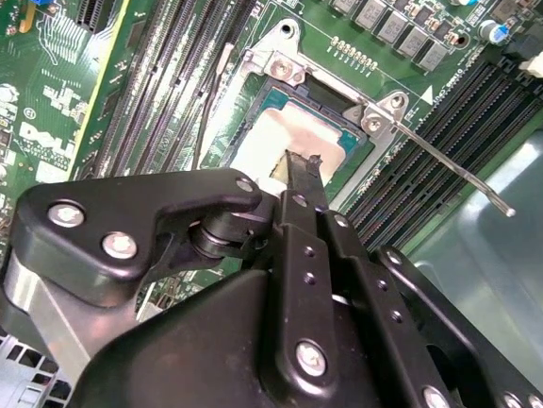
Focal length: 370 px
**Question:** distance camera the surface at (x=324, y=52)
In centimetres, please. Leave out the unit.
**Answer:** 15.0

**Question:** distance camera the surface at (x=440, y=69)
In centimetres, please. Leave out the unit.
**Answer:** 15.4

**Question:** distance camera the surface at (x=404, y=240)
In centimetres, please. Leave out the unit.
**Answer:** 20.0

